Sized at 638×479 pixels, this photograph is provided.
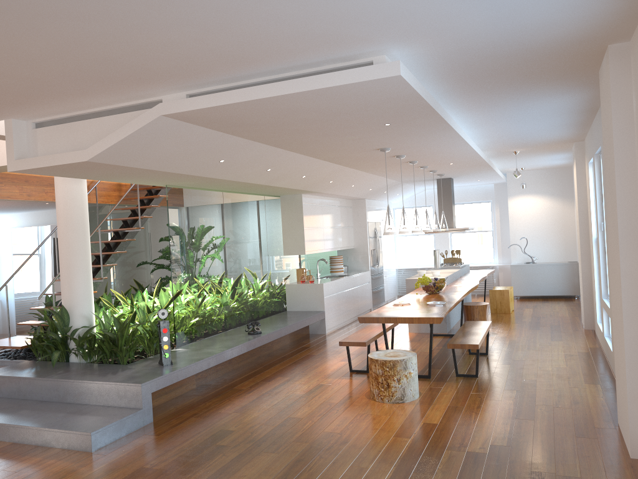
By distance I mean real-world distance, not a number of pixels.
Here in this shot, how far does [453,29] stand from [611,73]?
1.23 metres

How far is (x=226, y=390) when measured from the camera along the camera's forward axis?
586 centimetres

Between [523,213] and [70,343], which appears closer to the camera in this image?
[70,343]

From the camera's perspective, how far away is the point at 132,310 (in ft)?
22.7

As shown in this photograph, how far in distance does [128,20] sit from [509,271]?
11220 millimetres

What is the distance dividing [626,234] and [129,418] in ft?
13.3

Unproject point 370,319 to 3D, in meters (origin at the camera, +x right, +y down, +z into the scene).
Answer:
(0.53, 0.83, 5.72)

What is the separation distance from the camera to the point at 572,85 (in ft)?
15.2

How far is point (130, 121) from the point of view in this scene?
4.17 metres

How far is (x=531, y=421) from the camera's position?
4.41 m

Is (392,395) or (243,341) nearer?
(392,395)

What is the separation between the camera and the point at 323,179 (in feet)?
26.5

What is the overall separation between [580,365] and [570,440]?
90.7 inches

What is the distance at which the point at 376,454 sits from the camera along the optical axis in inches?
155

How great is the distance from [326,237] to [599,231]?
181 inches

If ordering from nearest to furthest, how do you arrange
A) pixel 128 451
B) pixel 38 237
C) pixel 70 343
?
pixel 128 451 → pixel 70 343 → pixel 38 237

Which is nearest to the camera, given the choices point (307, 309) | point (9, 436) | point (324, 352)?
point (9, 436)

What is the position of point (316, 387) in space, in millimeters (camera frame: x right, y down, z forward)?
(-23, 1540, 5750)

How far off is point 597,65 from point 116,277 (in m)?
7.47

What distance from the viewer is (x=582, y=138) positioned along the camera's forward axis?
761cm

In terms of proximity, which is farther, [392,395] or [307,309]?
[307,309]

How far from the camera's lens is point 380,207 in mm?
12153

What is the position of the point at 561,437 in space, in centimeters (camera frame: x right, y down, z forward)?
(177, 145, 404)
